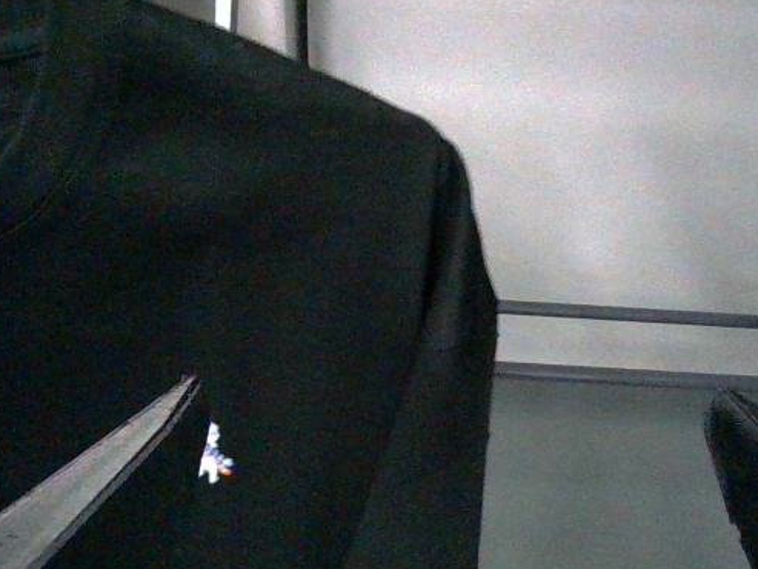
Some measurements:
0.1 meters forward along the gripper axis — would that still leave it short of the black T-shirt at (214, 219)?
Yes
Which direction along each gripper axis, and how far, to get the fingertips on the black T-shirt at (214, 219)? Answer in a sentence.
In gripper coordinates, the offset from the fingertips to the black T-shirt at (214, 219) is 0.080 meters to the left, 0.028 meters down and 0.139 meters forward.
